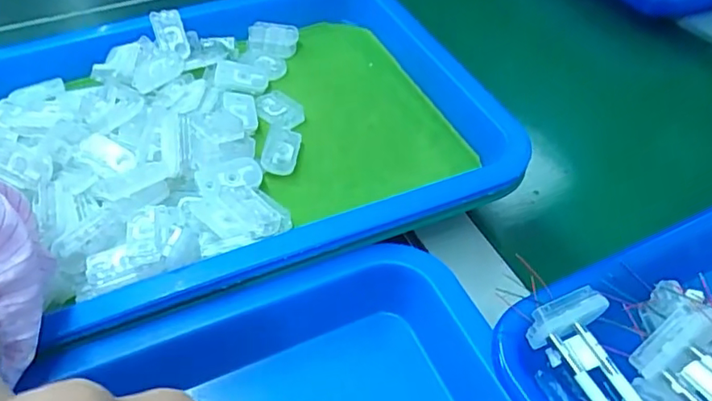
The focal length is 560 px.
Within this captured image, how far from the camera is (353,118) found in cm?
38.2

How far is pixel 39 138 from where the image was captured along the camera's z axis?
0.34 meters

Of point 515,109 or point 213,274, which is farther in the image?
point 515,109

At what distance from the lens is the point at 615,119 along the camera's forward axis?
1083mm

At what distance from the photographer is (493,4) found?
3.062 ft

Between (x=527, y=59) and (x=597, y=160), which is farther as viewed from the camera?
(x=597, y=160)

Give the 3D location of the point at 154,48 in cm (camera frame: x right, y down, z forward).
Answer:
(-14.5, -10.9, 40.5)

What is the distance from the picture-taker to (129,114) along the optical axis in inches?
13.98

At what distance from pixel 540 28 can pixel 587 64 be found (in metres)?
0.11

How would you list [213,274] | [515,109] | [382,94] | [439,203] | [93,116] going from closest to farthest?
[213,274] < [439,203] < [93,116] < [382,94] < [515,109]

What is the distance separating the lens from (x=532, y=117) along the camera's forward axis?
1.17 metres

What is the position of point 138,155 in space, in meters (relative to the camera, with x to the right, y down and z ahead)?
(-0.129, -0.027, 0.335)

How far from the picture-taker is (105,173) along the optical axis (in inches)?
12.85

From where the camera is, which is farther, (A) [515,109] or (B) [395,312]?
(A) [515,109]

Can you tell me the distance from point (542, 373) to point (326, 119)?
0.22 metres

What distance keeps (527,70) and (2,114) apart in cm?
93.6

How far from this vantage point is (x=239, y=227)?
29.7 cm

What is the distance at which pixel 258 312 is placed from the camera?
0.27m

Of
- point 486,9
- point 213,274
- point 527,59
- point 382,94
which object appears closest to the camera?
point 213,274

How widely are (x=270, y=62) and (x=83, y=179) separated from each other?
167 millimetres

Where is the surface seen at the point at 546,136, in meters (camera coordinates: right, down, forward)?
(0.393, -0.132, 1.160)

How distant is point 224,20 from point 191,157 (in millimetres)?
156

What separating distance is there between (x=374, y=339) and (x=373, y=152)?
13.2cm
